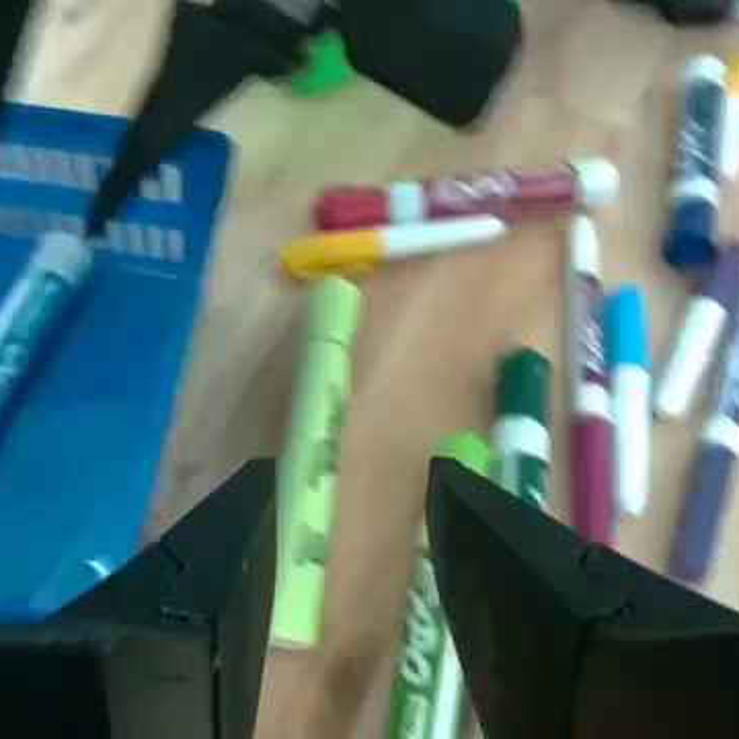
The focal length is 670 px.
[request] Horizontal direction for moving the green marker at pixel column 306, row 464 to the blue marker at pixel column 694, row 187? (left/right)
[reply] right
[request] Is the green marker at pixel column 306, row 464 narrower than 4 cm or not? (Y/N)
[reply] Y
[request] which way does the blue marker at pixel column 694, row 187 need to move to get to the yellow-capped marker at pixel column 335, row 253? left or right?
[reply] left
